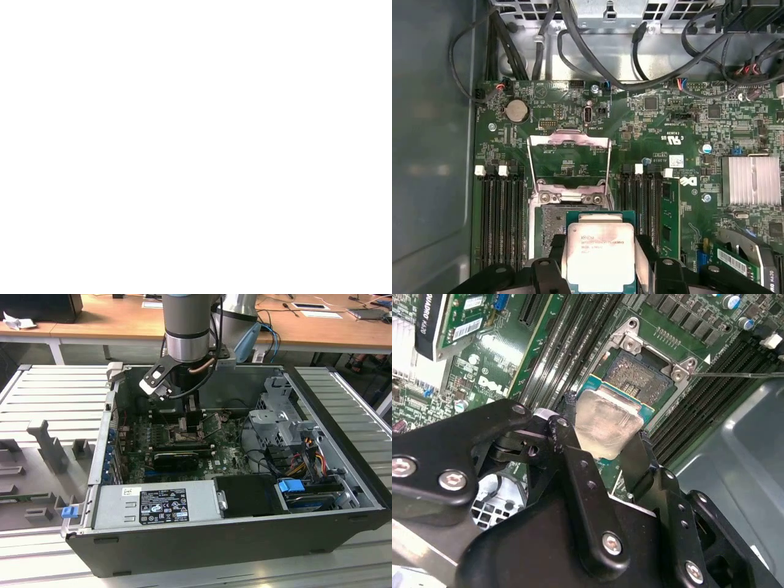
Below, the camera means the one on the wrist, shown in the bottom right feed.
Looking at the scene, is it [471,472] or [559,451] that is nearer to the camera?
[471,472]

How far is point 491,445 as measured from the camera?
0.098 meters

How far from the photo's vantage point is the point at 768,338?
162 millimetres

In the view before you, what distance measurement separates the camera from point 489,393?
206mm

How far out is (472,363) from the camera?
189mm

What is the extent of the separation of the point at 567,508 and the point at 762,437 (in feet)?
0.586

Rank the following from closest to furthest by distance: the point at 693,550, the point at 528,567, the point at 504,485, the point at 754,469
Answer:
the point at 528,567 < the point at 693,550 < the point at 754,469 < the point at 504,485

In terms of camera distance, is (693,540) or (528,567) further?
(693,540)

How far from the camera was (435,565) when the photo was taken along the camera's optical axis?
2.14 inches

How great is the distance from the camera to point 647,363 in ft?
0.616

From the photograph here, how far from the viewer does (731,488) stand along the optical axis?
18.5 cm

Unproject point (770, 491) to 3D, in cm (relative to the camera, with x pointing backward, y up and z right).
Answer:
(-16.0, -3.4, 12.2)

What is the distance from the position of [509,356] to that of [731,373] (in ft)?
0.574

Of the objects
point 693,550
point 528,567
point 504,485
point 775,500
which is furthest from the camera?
point 504,485

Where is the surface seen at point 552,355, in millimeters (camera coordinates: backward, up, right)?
(-184, 64, -26)

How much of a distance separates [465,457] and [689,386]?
0.184 m

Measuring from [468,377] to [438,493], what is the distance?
0.168m

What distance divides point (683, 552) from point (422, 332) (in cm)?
14.2

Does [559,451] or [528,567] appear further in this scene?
[559,451]

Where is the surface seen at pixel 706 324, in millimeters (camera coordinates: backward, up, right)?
(-168, 81, 83)

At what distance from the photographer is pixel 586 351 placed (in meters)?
0.183

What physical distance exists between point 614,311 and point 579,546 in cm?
15.7

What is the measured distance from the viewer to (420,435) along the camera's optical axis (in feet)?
0.220
